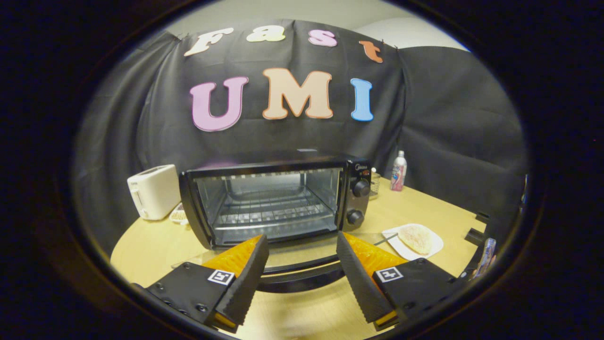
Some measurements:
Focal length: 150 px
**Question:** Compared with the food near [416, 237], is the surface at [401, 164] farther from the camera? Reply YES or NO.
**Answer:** YES.

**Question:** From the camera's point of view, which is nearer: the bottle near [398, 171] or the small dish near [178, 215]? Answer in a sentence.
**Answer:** Looking at the bottle near [398, 171] and the small dish near [178, 215], what sits nearer the lens is the small dish.

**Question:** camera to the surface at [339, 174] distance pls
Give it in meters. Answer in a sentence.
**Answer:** The surface at [339, 174] has a depth from the camera of 0.276 m.

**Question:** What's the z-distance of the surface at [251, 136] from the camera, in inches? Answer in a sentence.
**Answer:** Seen from the camera, the surface at [251, 136] lies at a depth of 25.8 in.

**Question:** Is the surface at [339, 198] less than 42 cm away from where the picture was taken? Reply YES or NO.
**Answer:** YES.

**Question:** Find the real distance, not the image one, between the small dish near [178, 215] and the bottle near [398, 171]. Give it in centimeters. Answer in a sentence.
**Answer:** The direct distance between the small dish near [178, 215] and the bottle near [398, 171] works out to 82.7 cm.

